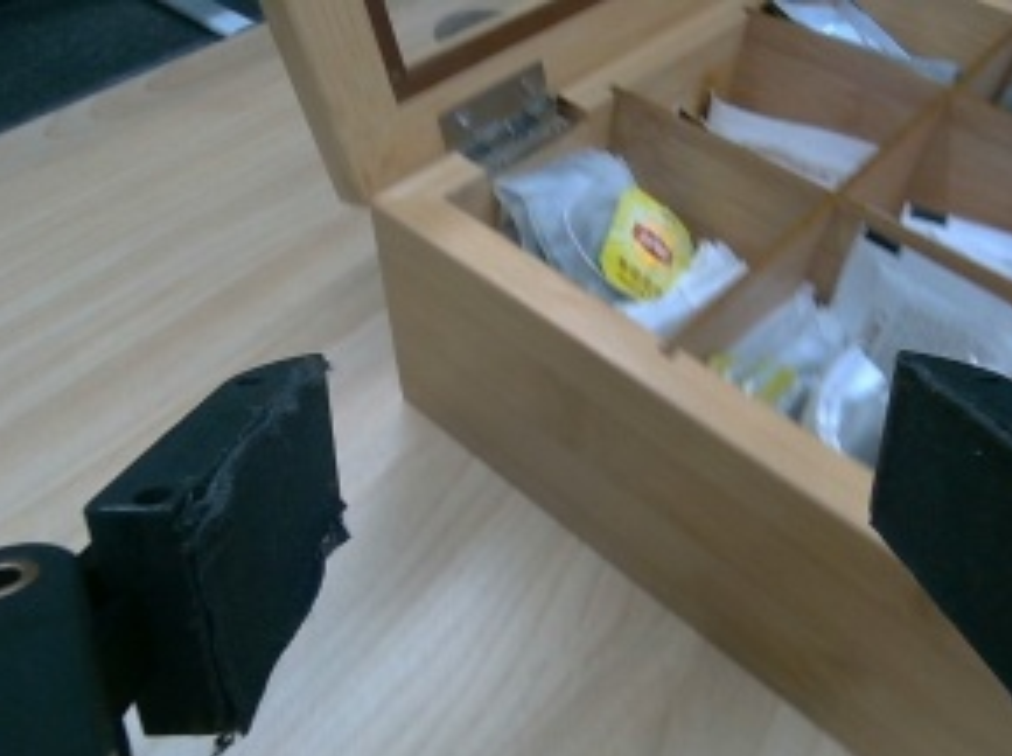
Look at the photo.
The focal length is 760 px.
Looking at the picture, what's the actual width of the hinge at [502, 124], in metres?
0.019 m

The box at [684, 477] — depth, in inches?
6.2 in

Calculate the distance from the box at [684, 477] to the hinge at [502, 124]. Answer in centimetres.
10.7 cm

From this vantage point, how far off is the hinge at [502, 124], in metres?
0.199 m

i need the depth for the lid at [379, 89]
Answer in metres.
0.172 m

